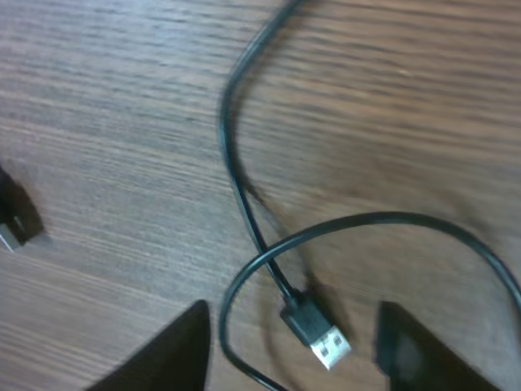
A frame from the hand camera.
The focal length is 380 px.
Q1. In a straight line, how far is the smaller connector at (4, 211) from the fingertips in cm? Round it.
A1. about 14 cm

